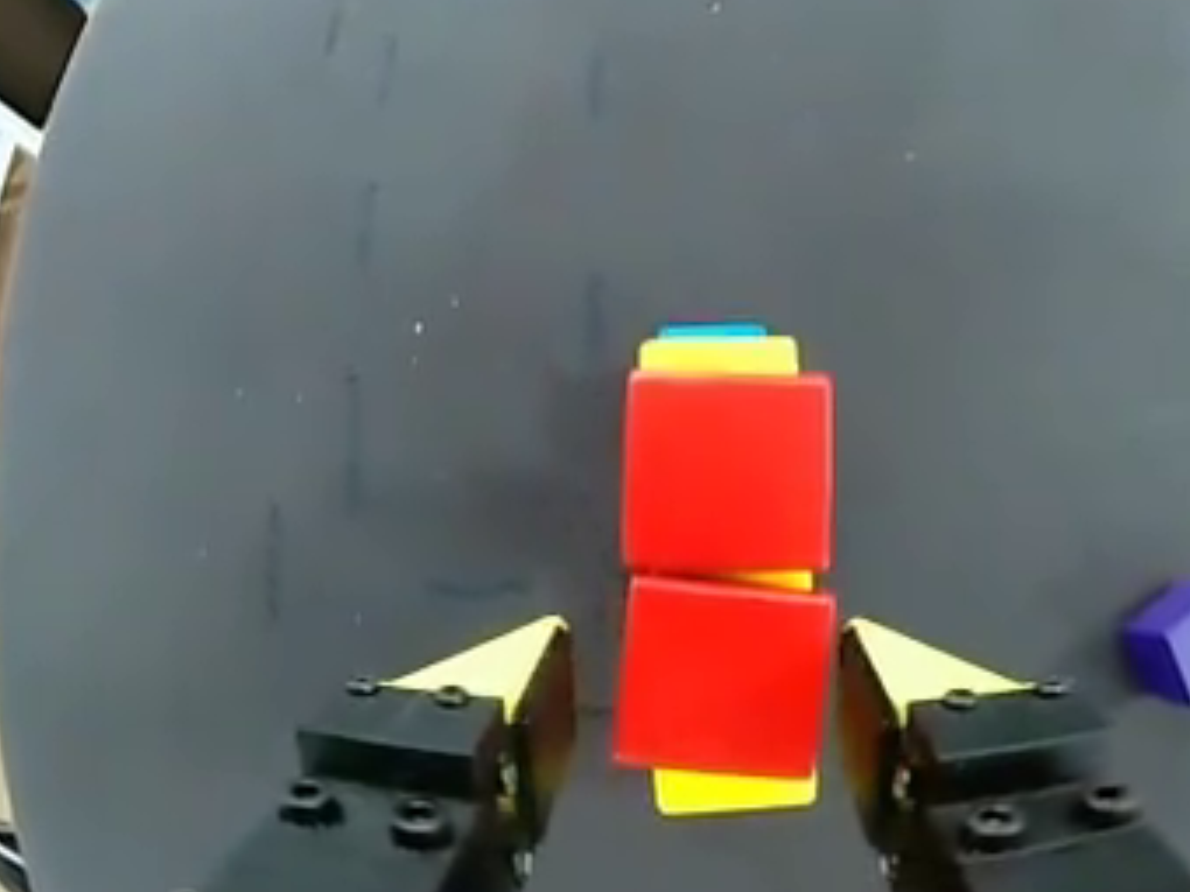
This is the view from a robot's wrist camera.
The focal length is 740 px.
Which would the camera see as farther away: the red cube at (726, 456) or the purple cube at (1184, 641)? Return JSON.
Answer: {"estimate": "purple cube"}
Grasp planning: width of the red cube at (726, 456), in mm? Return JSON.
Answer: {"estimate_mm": 31}
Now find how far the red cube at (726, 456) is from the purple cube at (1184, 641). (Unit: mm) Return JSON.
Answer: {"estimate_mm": 183}
